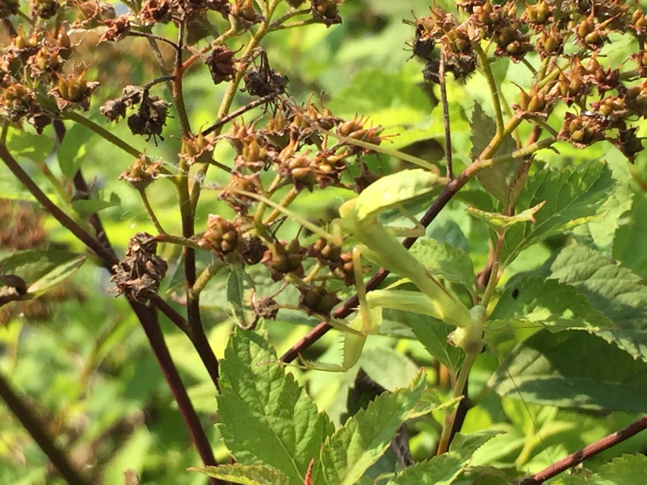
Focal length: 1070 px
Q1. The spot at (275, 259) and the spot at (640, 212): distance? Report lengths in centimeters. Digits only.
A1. 9.7

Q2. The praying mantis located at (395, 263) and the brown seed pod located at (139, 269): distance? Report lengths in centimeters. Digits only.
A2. 4.1

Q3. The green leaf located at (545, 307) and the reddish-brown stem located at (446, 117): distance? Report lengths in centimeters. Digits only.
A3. 3.3

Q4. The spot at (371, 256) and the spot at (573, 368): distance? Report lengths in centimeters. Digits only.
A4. 4.4

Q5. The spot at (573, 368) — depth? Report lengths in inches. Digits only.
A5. 7.3

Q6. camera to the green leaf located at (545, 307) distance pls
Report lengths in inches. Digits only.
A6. 6.5

